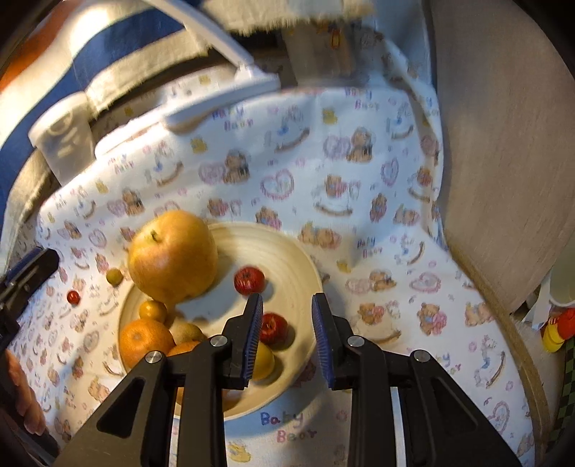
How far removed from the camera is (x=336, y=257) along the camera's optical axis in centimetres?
24.7

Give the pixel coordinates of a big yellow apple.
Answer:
[172, 254]

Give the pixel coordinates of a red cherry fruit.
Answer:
(73, 297)

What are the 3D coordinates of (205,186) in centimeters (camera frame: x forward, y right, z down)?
(22.1, -8.8, -6.0)

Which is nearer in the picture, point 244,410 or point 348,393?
point 244,410

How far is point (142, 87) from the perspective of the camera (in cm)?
21.3

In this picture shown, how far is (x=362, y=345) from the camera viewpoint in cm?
7.0

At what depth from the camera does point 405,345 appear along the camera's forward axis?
0.149m

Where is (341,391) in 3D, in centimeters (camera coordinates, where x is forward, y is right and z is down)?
(12.7, 3.9, 10.6)

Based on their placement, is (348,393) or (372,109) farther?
(372,109)

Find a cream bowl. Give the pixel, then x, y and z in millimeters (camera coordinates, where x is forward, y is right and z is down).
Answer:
(287,248), at (208, 0, 5)

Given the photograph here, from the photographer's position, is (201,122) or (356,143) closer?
(201,122)

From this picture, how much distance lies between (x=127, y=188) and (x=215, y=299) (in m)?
0.161

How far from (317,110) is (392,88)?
0.360 feet

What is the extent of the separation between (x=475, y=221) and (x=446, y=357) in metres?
0.148

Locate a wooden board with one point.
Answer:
(503, 144)

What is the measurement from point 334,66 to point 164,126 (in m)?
0.182

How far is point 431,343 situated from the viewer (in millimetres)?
144

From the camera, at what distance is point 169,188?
212mm

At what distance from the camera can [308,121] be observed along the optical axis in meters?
0.195

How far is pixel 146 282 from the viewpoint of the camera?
148mm
